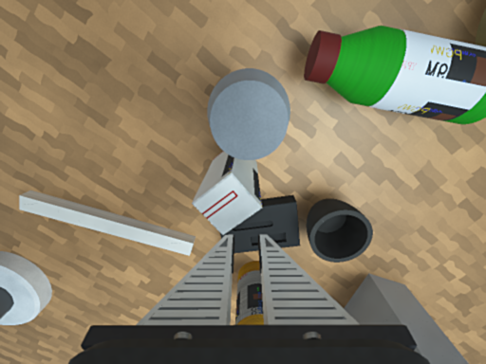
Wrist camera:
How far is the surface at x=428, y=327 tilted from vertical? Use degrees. 0°.
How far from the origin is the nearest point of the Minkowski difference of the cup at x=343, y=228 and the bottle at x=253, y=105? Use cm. 8.1 cm.
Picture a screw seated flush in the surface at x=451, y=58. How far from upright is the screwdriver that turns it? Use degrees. 25°.
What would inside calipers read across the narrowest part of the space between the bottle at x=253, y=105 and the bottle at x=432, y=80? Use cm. 2.2 cm.
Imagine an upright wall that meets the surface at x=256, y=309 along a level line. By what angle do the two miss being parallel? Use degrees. 0°.
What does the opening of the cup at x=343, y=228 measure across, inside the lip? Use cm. 4.3 cm.
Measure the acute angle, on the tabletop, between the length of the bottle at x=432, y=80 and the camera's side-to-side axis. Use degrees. 10°.
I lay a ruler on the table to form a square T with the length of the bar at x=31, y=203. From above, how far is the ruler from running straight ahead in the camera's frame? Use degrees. 18°.
